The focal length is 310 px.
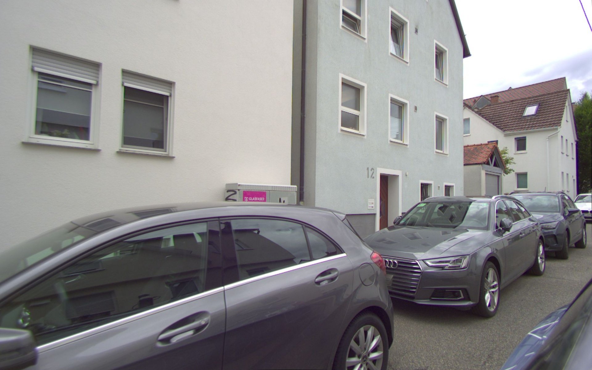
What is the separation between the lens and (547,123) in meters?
20.8

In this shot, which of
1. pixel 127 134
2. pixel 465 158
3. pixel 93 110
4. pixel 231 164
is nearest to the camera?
pixel 93 110

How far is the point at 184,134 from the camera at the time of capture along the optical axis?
5.49 m

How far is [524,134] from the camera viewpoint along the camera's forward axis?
71.9 feet

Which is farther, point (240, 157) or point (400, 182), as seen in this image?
point (400, 182)

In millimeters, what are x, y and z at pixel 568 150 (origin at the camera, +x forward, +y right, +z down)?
(21478, 19378, -2119)

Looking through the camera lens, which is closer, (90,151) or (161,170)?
(90,151)

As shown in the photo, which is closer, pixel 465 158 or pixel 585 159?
pixel 465 158

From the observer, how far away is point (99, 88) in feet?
15.6

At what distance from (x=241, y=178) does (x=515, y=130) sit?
23.7 meters

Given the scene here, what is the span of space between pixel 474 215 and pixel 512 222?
213 centimetres

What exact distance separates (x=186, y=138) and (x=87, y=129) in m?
1.51

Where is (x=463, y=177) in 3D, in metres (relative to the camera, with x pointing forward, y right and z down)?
(13.06, 7.31, -0.18)

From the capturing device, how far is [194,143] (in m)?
5.62

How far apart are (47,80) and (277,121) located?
404 cm

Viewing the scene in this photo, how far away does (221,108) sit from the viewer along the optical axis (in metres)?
5.97

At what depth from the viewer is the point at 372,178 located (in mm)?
9033

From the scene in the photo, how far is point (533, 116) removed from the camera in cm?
2222

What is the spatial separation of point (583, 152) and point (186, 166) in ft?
121

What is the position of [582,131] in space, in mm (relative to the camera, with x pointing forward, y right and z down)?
(28277, 26839, -4450)

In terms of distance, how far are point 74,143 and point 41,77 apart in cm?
101

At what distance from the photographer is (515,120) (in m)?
23.0

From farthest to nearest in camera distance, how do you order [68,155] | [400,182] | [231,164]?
[400,182] > [231,164] > [68,155]
